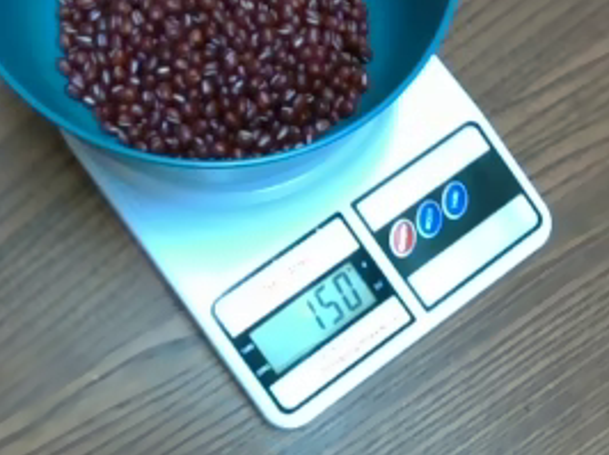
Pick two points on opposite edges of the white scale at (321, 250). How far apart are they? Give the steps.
Physical size ≈ 15.0 cm
Opposite edges: (174, 288), (459, 85)
Apparent size = sqrt((459 - 174)^2 + (288 - 85)^2) = 350 px
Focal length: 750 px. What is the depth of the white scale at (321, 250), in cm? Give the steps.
Depth = focal length * physical size / apparent size = 750 * 15.0 / 350 = 32.1 cm
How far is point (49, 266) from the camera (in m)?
0.316
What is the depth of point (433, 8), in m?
0.251
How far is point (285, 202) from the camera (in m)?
0.305
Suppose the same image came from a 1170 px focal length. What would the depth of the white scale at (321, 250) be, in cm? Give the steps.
Depth = focal length * physical size / apparent size = 1170 * 15.0 / 350 = 50.1 cm
